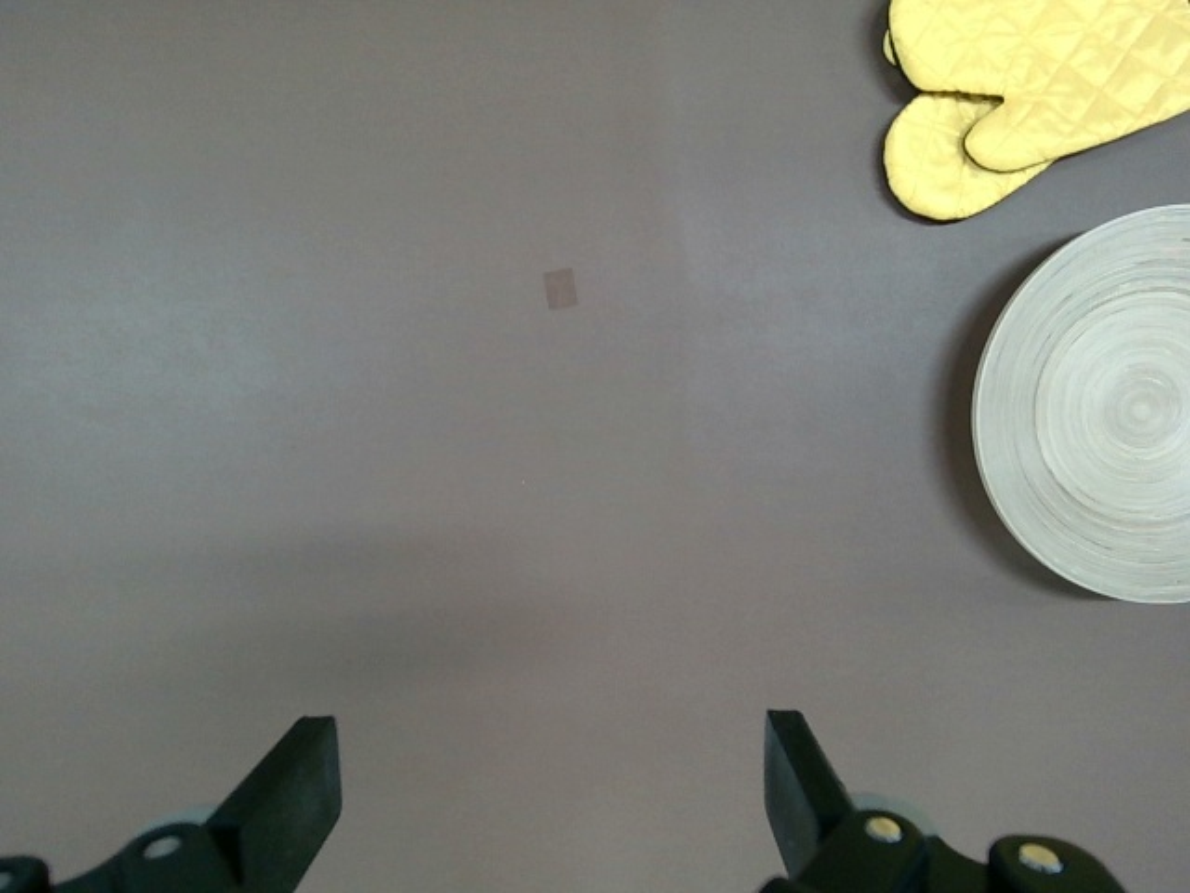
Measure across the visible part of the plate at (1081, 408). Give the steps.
True size: about 26.2 cm
Opposite edges: (1081, 237), (1081, 585)
Size in the image = 585 - 237 = 348 px
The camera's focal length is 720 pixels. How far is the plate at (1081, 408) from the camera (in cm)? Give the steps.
Distance = focal length * true size / size in the image = 720 * 26.2 / 348 = 54.2 cm
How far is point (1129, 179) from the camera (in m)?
0.56
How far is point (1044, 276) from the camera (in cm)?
53.3
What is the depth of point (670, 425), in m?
0.57
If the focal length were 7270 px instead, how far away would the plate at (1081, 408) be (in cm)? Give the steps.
Distance = focal length * true size / size in the image = 7270 * 26.2 / 348 = 547.3 cm
